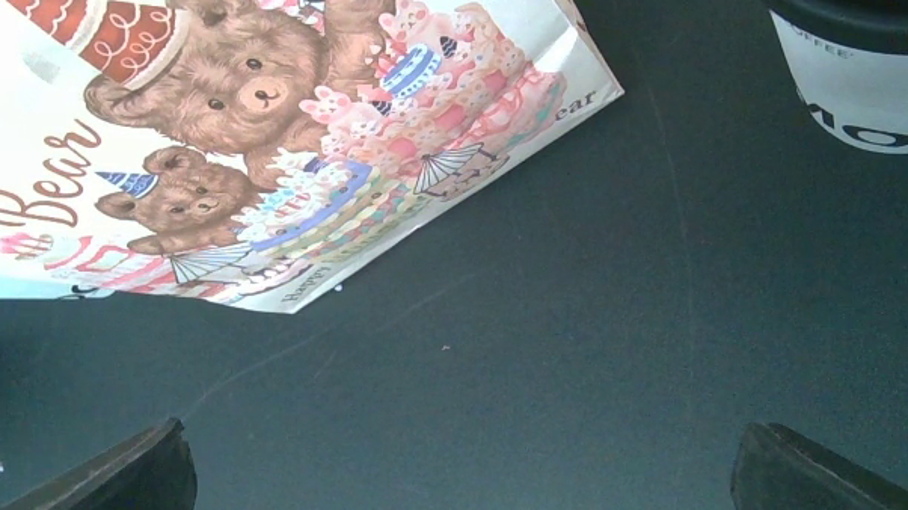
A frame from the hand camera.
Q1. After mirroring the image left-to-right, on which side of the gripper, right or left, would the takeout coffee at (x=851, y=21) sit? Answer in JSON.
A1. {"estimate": "left"}

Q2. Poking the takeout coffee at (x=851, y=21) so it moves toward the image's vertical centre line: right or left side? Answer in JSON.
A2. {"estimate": "right"}

